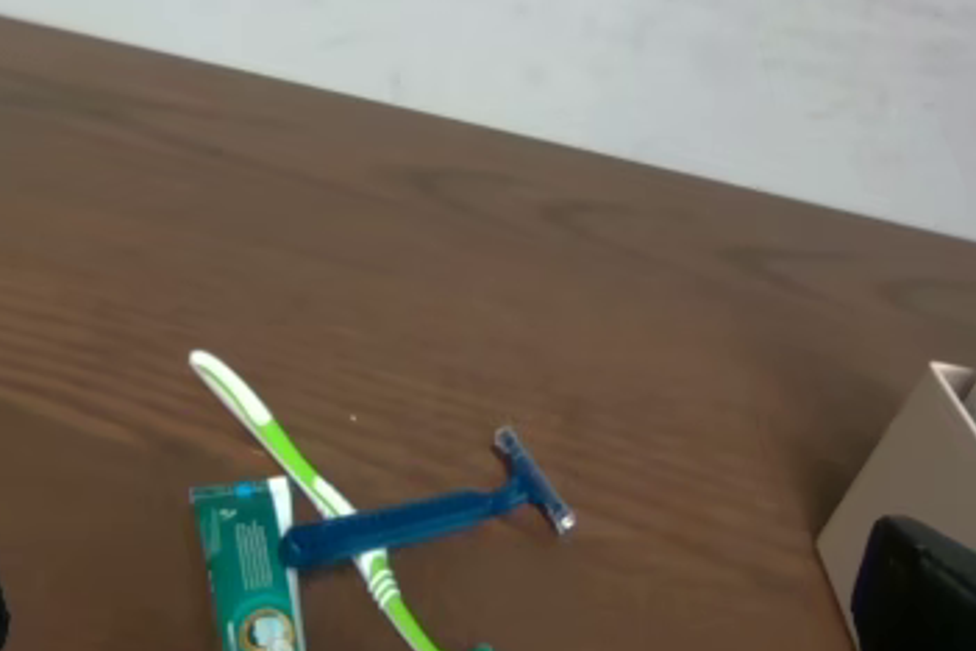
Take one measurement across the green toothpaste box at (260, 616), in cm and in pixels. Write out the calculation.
True span: about 2.3 cm
Edges: (215, 623), (298, 612)
Span in pixels = sqrt((298 - 215)^2 + (623 - 612)^2) = 84 px
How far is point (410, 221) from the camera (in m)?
0.494
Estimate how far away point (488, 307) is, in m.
0.440
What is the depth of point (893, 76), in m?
0.565
